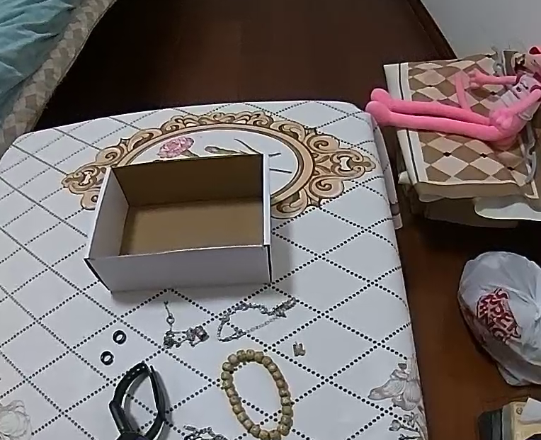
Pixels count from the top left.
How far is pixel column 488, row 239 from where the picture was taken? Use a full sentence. From the viewpoint of this photo, pixel column 488, row 239 is 991 mm away.
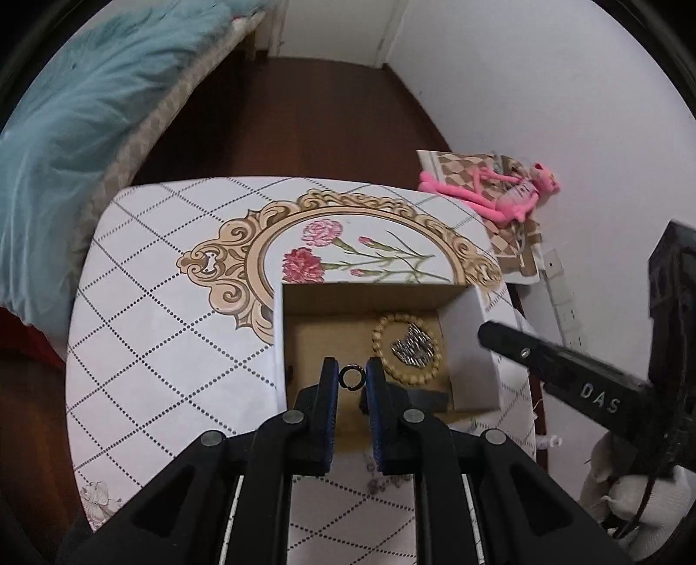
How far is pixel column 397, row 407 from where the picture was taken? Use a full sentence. From the viewpoint of this photo, pixel column 397, row 407 is 84 mm away.
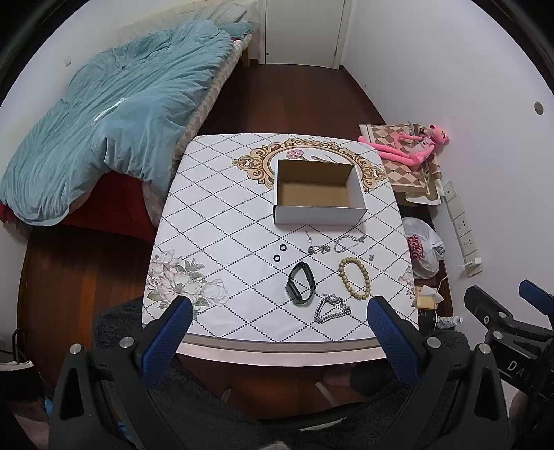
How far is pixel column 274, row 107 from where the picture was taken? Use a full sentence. From the viewpoint of this photo, pixel column 274, row 107 is 1380 mm away.
